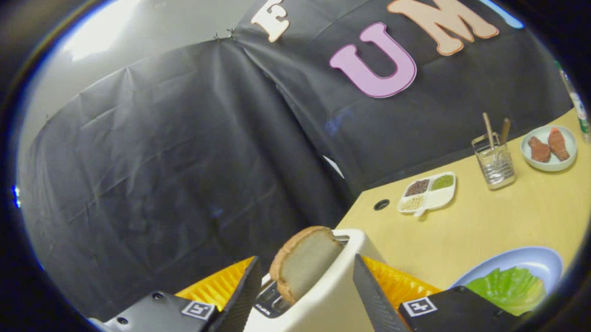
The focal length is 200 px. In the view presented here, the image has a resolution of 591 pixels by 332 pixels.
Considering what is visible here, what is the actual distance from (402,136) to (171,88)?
1.02 m

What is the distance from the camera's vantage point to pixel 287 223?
747 millimetres

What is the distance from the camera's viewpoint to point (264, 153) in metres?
0.82

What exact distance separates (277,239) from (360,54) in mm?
891

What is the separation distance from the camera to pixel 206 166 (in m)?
0.69

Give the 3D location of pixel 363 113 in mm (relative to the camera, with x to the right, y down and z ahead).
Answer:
(270, -249, 752)

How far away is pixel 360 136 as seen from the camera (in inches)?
31.71

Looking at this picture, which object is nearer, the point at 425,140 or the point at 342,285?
the point at 342,285

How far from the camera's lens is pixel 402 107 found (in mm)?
634

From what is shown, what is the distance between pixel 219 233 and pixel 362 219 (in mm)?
488

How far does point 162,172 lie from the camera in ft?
1.95

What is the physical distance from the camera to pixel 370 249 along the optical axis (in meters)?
0.20

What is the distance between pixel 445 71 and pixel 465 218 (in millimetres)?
552

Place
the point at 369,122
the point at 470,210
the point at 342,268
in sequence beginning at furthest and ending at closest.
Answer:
the point at 369,122
the point at 470,210
the point at 342,268

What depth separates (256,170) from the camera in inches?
30.35

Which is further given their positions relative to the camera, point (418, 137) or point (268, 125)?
point (268, 125)

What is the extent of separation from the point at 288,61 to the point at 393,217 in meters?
0.89

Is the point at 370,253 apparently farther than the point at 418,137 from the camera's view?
No

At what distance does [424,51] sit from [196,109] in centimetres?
91.3

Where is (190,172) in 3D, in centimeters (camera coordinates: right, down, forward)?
(-38.1, 2.1, 64.7)

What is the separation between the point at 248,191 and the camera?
729 millimetres

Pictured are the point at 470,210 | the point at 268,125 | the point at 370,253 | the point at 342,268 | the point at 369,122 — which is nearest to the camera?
the point at 342,268

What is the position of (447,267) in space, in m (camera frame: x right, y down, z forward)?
(0.246, 0.185, 0.208)
